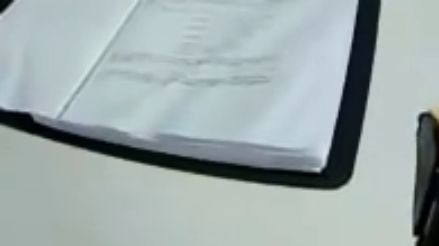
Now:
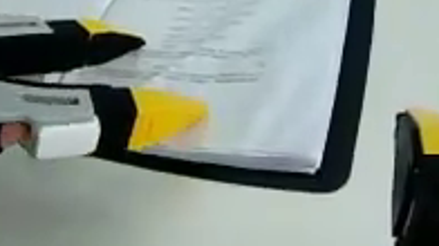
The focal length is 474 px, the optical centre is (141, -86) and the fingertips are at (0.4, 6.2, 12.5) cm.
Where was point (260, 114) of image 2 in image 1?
[270, 116]
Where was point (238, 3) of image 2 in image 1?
[251, 16]
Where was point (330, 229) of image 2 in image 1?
[335, 223]
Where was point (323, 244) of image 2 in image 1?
[329, 238]
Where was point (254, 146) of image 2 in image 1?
[263, 146]
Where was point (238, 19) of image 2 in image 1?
[251, 30]
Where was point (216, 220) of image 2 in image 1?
[224, 214]
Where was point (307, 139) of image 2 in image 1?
[314, 141]
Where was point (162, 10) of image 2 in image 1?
[179, 20]
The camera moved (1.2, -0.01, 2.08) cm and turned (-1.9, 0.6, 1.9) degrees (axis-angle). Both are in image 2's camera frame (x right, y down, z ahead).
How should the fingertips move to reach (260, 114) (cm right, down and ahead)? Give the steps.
Match in image 1: (270, 116)
Lens distortion: too large to triangulate
Estimated depth ≈ 22.0 cm
Right of the camera ≈ 6.1 cm
Down from the camera ≈ 10.2 cm
From the fingertips = (right, down, depth) - fingertips = (6.1, 10.2, 22.0) - (0.4, 6.2, 12.5) = (5.7, 4.0, 9.5) cm
Between the fingers? no
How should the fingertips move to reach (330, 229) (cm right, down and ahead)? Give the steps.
Match in image 1: (335, 223)
Lens distortion: large, but it has little effect on this depth
Corrected for the turn = (335, 223) rotated by (1.9, -0.6, -1.9) degrees = (335, 194)
Parallax in y = 194 - 229 = -35 px
Pixels from centre = 194 - (-86) = 280 px
Depth = (focal length · move down - pixels from centre · move ahead) / parallax = (474 · (-0.01) - 280 · 2.08) / (-35) = (-4.74 - 582.4) / (-35) = -587.14 / (-35) = 16.8 cm
Right of the camera ≈ 8.6 cm
Down from the camera ≈ 14.4 cm
From the fingertips = (right, down, depth) - fingertips = (8.6, 14.4, 16.8) - (0.4, 6.2, 12.5) = (8.2, 8.2, 4.3) cm
Between the fingers? no
